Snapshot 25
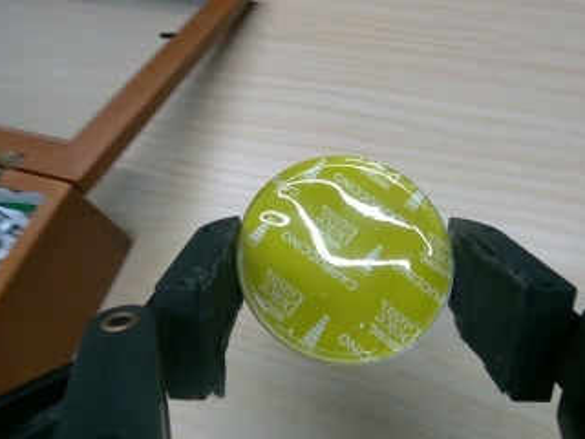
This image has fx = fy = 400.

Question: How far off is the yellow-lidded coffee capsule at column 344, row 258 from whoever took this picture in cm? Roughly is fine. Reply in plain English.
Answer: The camera is 8 cm from the yellow-lidded coffee capsule at column 344, row 258.

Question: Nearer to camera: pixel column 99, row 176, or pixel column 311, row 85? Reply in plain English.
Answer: It's pixel column 99, row 176.

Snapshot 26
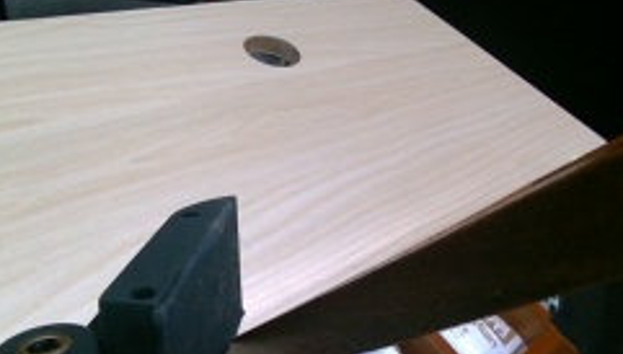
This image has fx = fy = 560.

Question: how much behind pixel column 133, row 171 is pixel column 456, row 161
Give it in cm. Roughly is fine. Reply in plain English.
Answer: 10 cm.

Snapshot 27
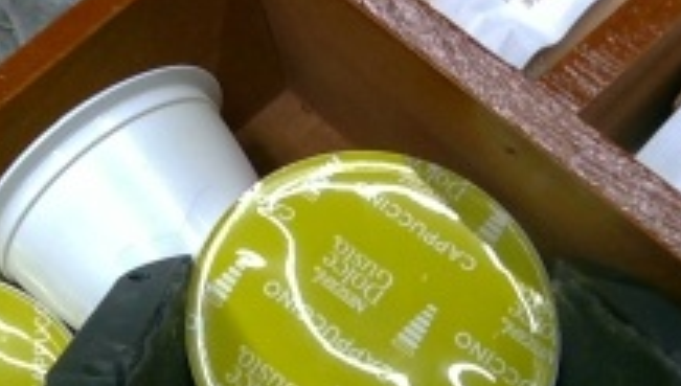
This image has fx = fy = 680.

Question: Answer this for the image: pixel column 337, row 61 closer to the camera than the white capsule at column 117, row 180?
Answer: no

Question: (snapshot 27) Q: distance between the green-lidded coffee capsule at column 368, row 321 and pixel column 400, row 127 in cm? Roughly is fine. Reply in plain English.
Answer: Just about 5 cm.

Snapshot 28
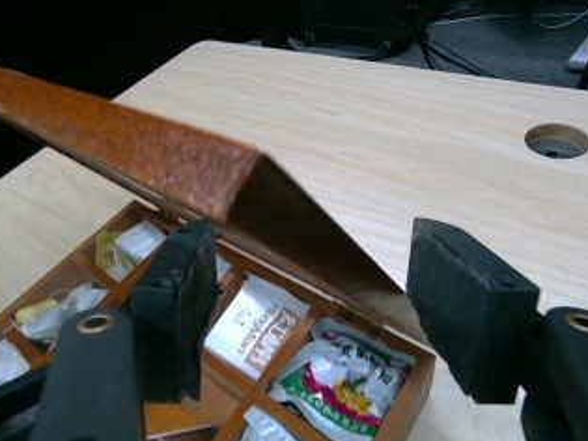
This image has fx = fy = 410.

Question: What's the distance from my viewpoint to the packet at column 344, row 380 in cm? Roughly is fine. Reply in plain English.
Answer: About 21 cm.

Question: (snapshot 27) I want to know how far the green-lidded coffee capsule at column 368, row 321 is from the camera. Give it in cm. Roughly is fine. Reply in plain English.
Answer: Maybe 8 cm.

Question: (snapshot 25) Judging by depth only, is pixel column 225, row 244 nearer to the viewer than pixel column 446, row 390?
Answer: yes

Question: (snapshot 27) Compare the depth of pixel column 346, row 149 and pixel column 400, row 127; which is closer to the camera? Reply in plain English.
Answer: Pixel column 400, row 127 is closest.

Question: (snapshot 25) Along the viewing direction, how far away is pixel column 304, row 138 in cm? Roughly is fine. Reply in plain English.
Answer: It's 21 cm away.

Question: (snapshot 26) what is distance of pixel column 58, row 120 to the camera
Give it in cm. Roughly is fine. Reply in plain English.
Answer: Depth: 37 cm.

